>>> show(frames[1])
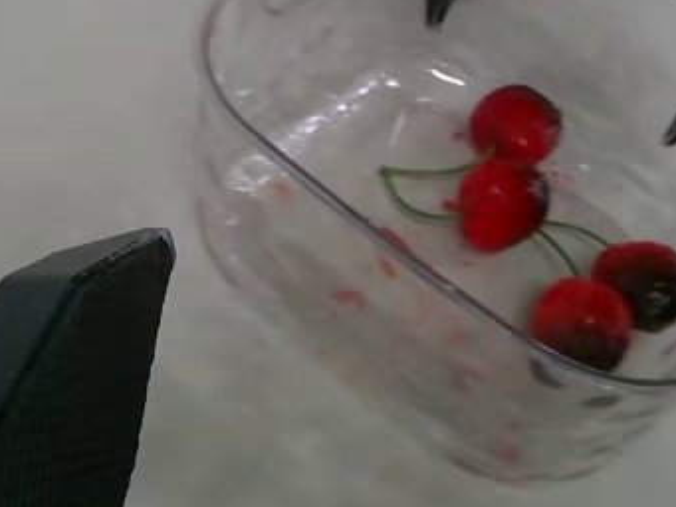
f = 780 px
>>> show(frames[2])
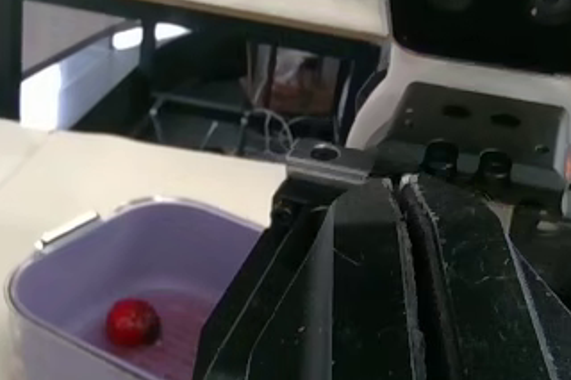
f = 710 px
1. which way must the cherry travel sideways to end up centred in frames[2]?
Right.
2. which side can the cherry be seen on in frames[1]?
Right.
